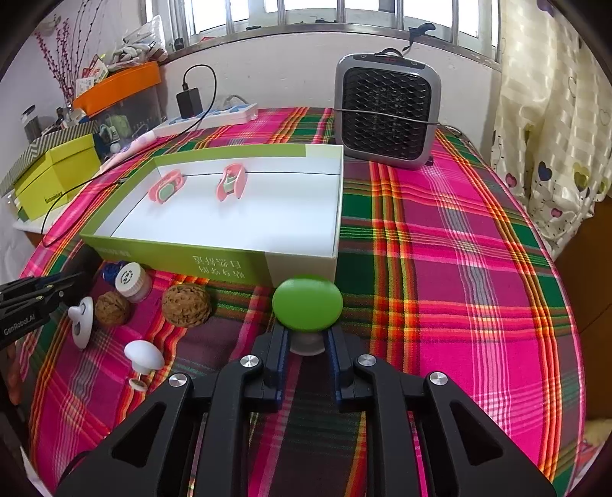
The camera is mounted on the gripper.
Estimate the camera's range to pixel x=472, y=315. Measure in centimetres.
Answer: 12.6 centimetres
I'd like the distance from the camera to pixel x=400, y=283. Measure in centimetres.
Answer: 14.8 centimetres
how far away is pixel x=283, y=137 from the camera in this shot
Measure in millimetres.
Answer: 323 millimetres
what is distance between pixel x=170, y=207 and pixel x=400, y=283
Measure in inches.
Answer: 9.0 inches
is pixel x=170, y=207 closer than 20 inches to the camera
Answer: yes
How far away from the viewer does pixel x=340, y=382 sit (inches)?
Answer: 2.8 inches
